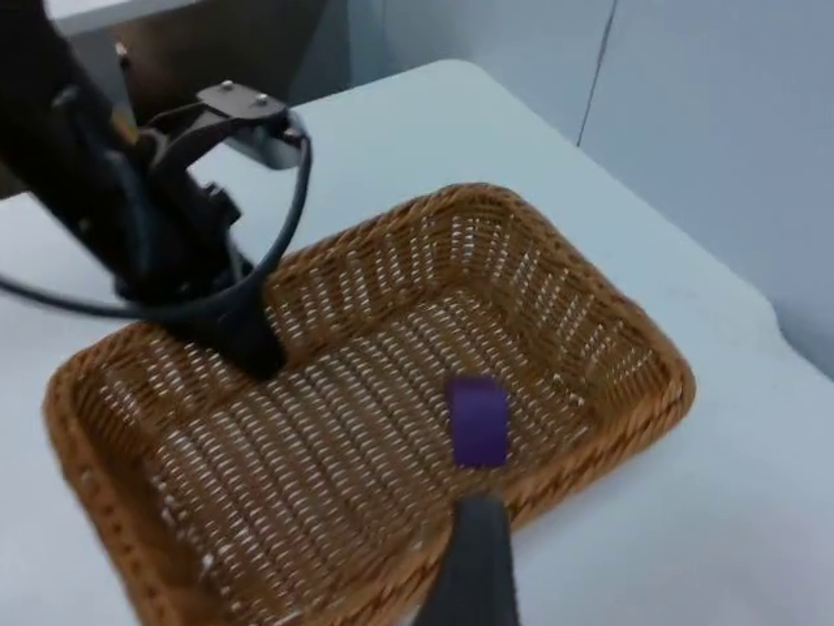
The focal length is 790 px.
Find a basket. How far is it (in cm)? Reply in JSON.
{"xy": [284, 501], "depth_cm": 56.6}
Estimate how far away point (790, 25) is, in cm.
64.2
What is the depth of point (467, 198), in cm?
65.5
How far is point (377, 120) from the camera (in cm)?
89.8
